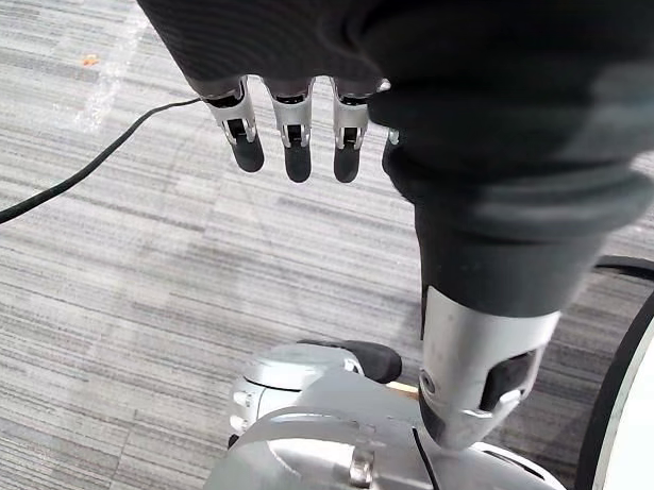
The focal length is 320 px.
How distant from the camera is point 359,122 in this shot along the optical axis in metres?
0.17

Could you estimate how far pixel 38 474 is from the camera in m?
0.48

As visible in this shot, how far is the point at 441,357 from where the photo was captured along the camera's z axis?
7.6 cm

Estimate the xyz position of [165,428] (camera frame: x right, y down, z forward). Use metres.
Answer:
(-0.253, 0.289, 0.498)

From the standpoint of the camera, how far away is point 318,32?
6.9 centimetres

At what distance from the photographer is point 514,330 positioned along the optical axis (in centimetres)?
6.4

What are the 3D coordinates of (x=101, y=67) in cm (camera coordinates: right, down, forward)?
(-47.9, -37.7, 70.3)

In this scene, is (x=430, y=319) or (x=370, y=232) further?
(x=370, y=232)

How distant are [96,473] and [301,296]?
41.2 centimetres

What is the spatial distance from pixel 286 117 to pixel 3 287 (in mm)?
701

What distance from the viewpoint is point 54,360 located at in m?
0.53

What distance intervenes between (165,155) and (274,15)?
656mm

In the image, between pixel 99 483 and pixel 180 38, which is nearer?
pixel 180 38

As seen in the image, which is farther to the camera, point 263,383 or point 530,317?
point 263,383

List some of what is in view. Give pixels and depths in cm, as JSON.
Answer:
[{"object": "grey plank floor", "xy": [109, 310], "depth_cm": 55.4}]

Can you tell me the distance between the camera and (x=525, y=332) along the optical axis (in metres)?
0.06

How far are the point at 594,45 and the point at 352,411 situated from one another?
6.54 inches

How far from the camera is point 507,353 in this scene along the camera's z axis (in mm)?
68
